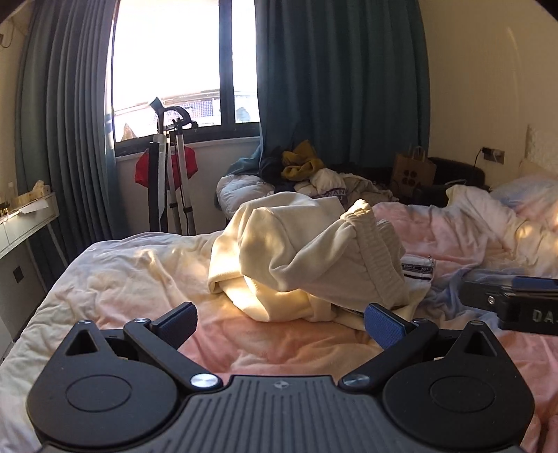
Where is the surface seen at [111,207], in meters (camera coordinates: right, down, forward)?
(-1.088, -0.223, 1.382)

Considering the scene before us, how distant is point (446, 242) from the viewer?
57.3 cm

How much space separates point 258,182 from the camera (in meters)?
1.320

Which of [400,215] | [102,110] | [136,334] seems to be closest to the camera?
[136,334]

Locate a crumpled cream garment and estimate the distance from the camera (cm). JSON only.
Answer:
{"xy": [307, 258], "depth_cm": 30.9}

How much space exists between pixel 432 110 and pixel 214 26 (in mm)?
1826

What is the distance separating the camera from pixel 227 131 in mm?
1602

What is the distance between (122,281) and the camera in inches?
16.61

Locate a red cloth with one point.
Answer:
(191, 162)

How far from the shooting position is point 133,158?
1.403m

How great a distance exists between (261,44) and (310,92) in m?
0.449

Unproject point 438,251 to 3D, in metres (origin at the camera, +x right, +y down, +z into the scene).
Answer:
(0.368, 0.021, 0.539)

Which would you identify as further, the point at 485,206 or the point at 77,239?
the point at 77,239

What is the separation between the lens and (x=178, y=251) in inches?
20.78

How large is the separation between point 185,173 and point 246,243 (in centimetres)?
107.1

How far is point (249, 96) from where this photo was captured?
1.589 meters

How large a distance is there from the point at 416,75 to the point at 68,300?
2.477 m

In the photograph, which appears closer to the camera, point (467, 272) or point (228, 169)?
point (467, 272)

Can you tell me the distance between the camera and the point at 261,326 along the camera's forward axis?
36.0 centimetres
